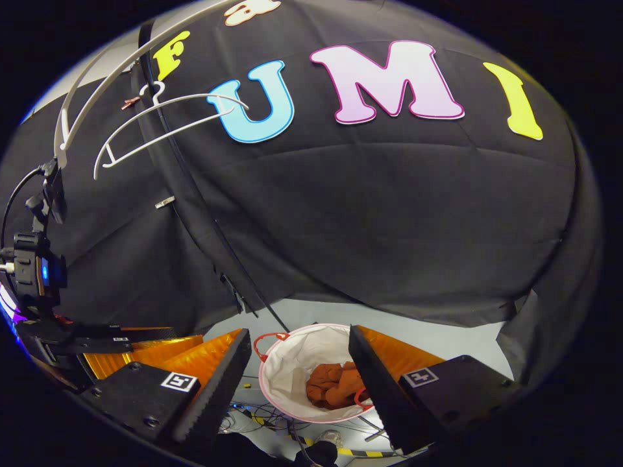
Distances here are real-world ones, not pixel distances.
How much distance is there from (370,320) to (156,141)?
3.472 ft

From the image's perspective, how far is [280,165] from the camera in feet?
2.020

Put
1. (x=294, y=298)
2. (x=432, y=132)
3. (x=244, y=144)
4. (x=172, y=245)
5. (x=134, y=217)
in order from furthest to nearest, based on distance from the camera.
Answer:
(x=294, y=298), (x=172, y=245), (x=134, y=217), (x=244, y=144), (x=432, y=132)

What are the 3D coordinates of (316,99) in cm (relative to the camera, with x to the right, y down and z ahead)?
(2.2, -41.0, 44.7)

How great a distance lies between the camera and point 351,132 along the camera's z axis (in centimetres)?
47.9

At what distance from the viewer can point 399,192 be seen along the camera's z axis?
1.744 ft

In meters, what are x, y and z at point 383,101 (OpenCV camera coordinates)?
(0.188, -0.373, 0.391)

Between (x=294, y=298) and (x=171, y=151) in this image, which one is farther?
(x=294, y=298)

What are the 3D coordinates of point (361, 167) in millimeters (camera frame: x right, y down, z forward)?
(138, -207, 531)

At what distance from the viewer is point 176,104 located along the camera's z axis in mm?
541

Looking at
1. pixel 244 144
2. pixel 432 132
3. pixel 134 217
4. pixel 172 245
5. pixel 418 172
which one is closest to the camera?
pixel 432 132

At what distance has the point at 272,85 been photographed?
1.456 feet

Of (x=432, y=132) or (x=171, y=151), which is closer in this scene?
(x=432, y=132)

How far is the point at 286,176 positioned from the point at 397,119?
39.1 centimetres

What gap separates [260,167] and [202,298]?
956 millimetres

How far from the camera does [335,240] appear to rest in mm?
730

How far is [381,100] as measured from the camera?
39.1cm

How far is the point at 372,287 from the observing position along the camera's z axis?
2.635 feet

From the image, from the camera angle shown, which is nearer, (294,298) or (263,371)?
(263,371)

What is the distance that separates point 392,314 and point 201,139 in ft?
3.879

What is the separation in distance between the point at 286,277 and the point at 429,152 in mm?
884

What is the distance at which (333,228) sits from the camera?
69.9 cm

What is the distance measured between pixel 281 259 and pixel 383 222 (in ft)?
1.735
